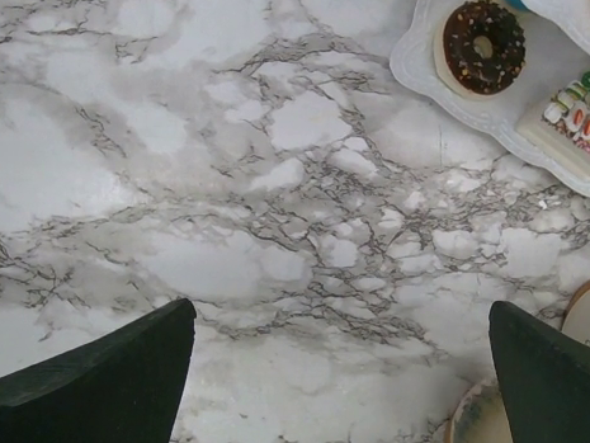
Query: How much is the width of the chocolate donut at [481, 38]? Answer in a sentence.
Result: The breadth of the chocolate donut at [481, 38] is about 0.063m.
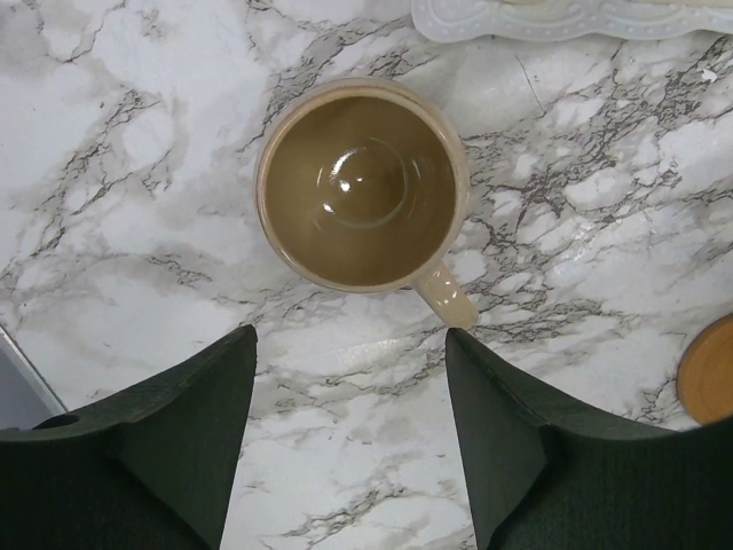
Query: How much is the width of the beige mug? Answer in a sentence.
Result: The breadth of the beige mug is about 0.087m.
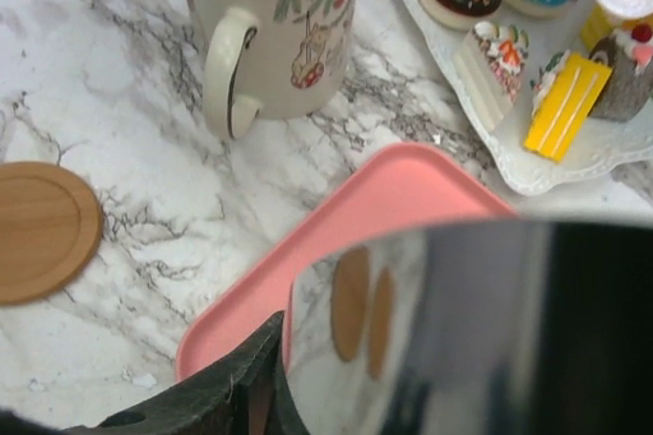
Query: How much is the width of the yellow cake slice at [569, 89]? Answer in a sentence.
Result: The breadth of the yellow cake slice at [569, 89] is about 0.038m.
